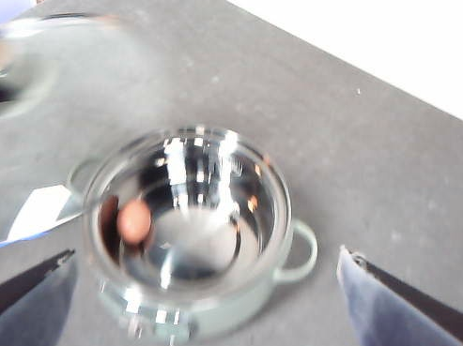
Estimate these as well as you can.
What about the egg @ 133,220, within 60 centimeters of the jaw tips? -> Yes.
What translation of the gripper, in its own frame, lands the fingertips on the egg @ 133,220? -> 10.1 centimeters left / 16.4 centimeters down / 35.0 centimeters forward.
